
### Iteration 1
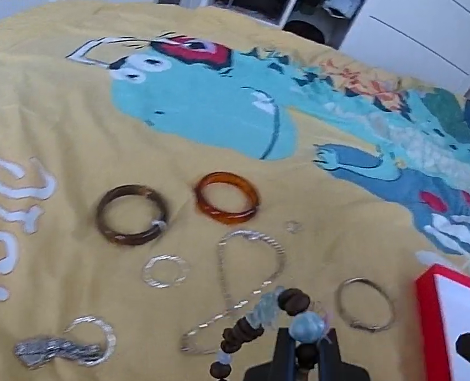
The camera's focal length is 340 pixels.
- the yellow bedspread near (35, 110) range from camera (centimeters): 40.9
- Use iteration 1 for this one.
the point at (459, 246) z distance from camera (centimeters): 45.2

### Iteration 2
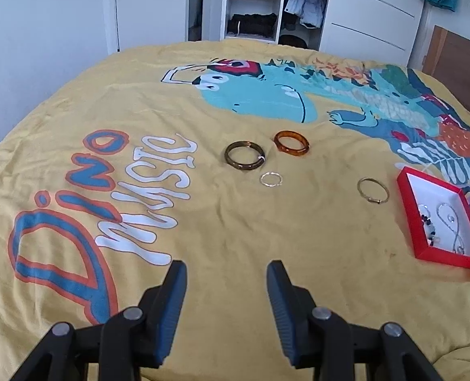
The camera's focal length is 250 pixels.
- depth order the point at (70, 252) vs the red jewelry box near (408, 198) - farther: red jewelry box near (408, 198)
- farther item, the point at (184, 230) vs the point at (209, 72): point at (209, 72)
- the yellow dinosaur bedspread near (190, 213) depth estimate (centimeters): 35.1
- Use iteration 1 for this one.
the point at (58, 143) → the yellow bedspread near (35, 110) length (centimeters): 9.3
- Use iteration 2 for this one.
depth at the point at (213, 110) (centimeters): 57.4
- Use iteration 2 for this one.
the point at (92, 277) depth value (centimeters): 25.2
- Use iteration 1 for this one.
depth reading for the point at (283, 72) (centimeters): 76.3
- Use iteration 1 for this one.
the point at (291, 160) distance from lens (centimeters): 48.9
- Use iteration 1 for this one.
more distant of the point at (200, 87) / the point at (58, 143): point at (200, 87)
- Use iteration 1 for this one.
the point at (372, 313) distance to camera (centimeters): 31.9
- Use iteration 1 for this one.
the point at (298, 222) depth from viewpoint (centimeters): 39.6
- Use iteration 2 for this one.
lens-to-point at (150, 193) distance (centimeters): 36.5
